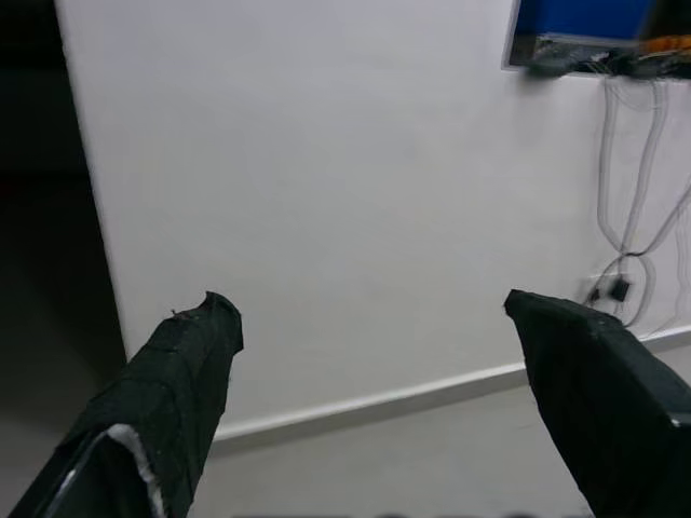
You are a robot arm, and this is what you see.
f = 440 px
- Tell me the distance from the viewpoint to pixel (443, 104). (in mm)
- The depth is 789 mm.
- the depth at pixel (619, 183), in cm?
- Looks like 101.2 cm.
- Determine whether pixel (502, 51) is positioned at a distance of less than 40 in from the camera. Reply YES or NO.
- YES
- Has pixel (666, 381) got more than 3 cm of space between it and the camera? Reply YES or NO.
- YES
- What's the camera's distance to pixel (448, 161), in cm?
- Maybe 83.5 cm.
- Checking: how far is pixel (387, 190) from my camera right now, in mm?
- That's 818 mm.
